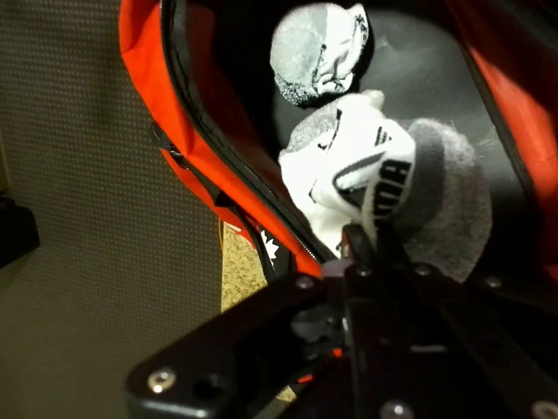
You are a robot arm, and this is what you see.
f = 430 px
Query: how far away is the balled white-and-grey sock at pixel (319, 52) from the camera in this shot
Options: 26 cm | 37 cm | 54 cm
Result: 37 cm
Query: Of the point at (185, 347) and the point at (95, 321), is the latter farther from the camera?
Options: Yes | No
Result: Yes
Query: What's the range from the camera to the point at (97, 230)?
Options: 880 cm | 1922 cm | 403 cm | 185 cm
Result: 185 cm
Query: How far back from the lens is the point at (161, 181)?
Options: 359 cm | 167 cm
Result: 167 cm
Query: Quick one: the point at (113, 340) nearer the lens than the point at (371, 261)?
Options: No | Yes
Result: No
